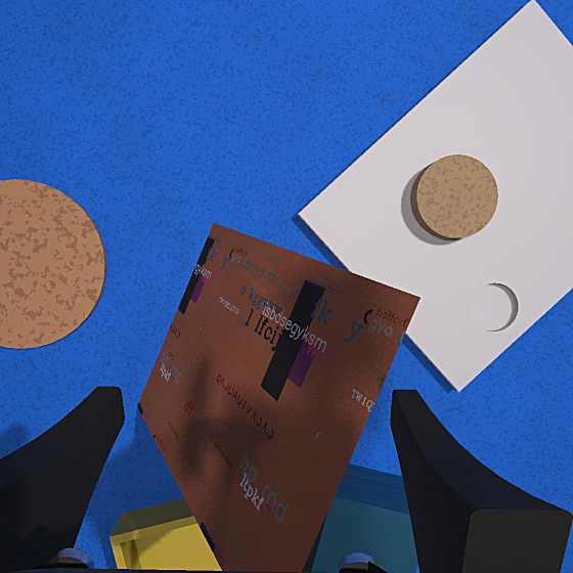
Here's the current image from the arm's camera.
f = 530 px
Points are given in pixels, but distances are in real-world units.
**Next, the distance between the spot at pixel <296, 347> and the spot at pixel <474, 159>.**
Approximately 157mm.

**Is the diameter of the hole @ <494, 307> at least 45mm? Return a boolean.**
False

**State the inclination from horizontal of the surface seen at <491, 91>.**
Approximately 0 deg.

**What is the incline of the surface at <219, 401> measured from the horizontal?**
Approximately 63 deg.

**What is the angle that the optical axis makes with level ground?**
Approximately 86 deg.

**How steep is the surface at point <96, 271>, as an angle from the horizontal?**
Approximately 0 deg.

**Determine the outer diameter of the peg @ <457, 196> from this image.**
Approximately 44mm.

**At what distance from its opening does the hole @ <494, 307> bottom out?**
Approximately 4mm.

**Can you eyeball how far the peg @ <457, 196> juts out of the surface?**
Approximately 12mm.

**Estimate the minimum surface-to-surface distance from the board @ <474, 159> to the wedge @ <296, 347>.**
Approximately 5mm.

